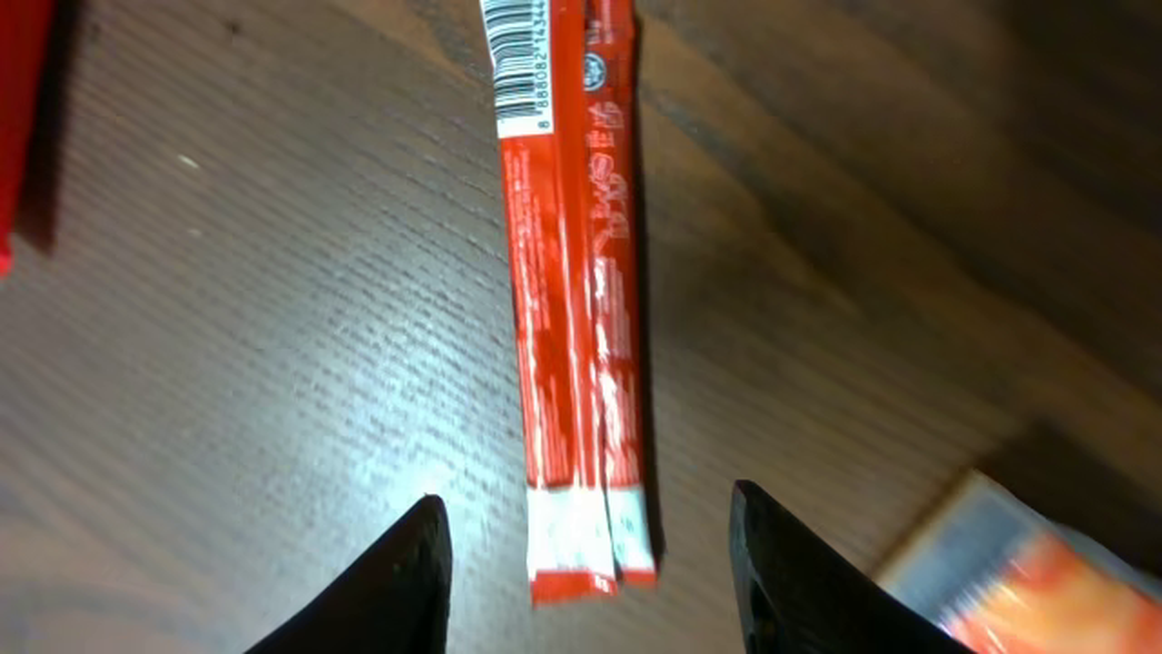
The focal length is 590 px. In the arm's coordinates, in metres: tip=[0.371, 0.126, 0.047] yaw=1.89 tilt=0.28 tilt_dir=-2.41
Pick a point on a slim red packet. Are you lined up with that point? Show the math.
Slim red packet: at (558, 39)
Spot straight below the gripper: (599, 434)
Error right in the picture ≈ -0.010 m
Error up in the picture ≈ 0.090 m
Picture right, in the arm's axes = (cos(yaw), sin(yaw)) = (cos(1.89), sin(1.89)) = (-0.314, 0.949)
Picture up, in the arm's axes = (-sin(yaw), cos(yaw)) = (-0.949, -0.314)
Move = error right * picture right + error up * picture up = -0.010 * (-0.314, 0.949) + 0.090 * (-0.949, -0.314) = (-0.082, -0.038) m
Target = tip + move = (0.371, 0.126) + (-0.082, -0.038) = (0.289, 0.088) m
Length of the move = sqrt((-0.082)^2 + (-0.038)^2) = 0.090 m
Lined up (within 0.02 m)? 0.090 >= 0.02, so no
